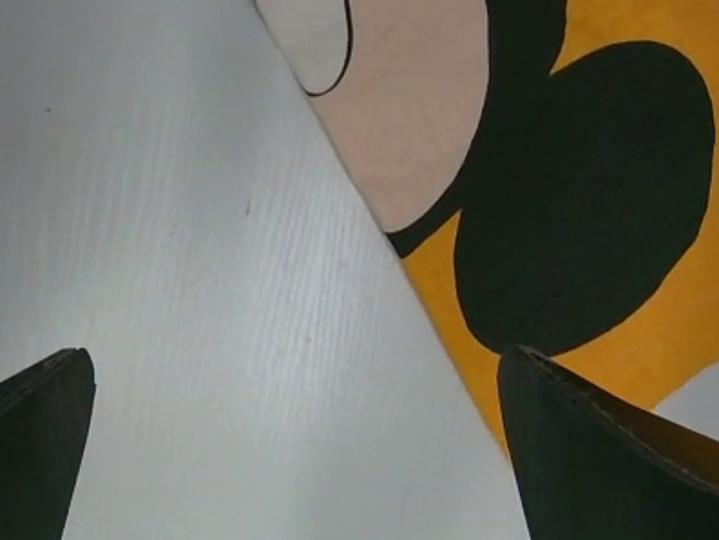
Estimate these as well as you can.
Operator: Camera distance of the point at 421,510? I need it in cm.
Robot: roughly 36.7 centimeters
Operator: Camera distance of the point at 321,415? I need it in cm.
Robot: roughly 32.9 centimeters
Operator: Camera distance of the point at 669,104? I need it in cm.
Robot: roughly 36.0 centimeters
